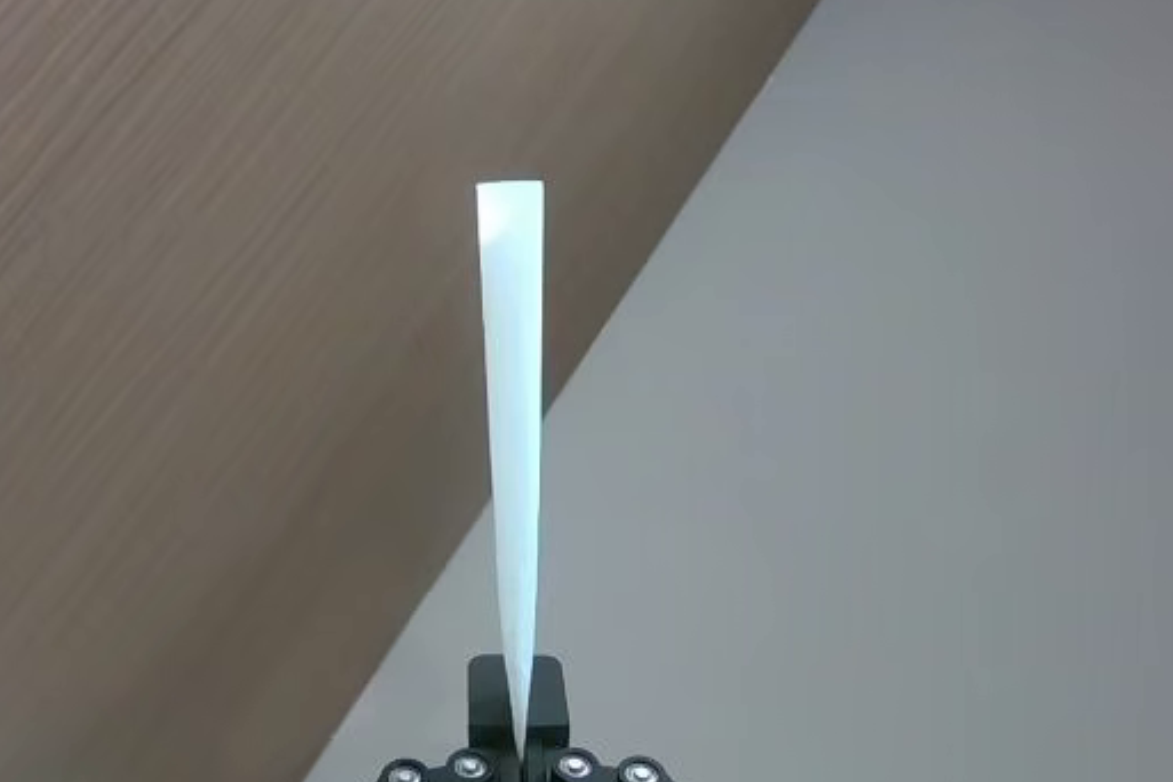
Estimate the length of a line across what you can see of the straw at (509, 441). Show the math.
Real span ≈ 8.7 cm
Endpoints: (509, 181), (509, 696)
Span in pixels = 696 - 181 = 515 px
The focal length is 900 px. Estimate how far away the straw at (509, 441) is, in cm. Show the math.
Distance = focal length × real span / span in pixels = 900 × 8.7 / 515 = 15.2 cm
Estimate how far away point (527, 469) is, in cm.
15.0
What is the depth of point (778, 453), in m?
0.748
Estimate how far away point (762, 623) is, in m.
0.717
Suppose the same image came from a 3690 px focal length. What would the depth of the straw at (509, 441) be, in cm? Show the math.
Distance = focal length × real span / span in pixels = 3690 × 8.7 / 515 = 62.3 cm
